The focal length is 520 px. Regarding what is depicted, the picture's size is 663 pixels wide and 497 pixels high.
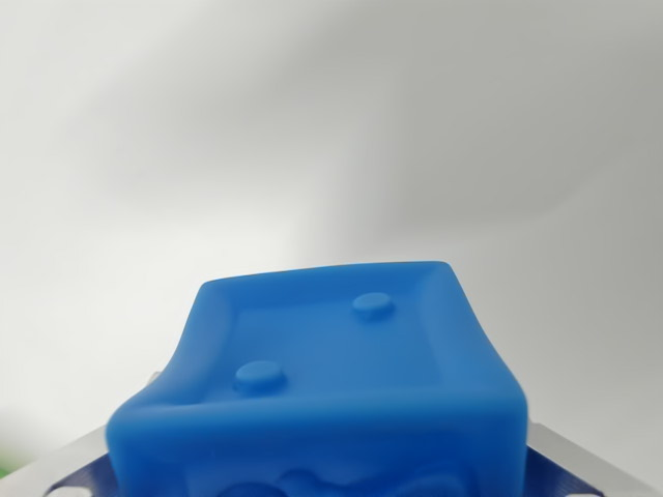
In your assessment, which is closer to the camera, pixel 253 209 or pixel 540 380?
pixel 253 209

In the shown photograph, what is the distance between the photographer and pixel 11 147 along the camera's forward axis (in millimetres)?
190

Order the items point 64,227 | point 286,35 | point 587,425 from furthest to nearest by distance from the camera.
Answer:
point 587,425 → point 64,227 → point 286,35

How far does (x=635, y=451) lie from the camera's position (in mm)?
228

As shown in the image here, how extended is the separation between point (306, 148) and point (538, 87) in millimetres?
84

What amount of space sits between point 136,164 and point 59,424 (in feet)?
0.391

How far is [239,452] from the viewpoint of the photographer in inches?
2.80

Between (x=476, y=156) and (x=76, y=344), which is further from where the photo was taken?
(x=76, y=344)

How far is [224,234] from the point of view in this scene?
0.653 feet

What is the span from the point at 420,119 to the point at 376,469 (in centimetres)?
13.9

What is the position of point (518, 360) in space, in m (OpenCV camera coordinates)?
(0.073, 0.045, 0.214)

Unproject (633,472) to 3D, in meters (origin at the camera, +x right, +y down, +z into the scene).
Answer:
(0.129, 0.098, 0.232)

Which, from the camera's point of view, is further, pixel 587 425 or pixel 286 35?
pixel 587 425

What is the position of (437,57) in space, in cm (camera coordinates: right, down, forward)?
(3.3, -6.6, 18.0)

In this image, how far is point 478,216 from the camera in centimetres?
19.7

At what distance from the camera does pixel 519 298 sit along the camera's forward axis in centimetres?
20.7

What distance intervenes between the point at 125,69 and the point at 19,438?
0.535ft

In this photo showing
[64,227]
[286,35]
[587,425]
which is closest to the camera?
[286,35]

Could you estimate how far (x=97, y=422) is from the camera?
22.4 cm

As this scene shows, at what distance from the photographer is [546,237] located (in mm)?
199

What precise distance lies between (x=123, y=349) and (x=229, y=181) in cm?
8.3

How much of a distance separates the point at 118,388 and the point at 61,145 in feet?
0.328

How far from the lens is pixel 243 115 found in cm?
18.6
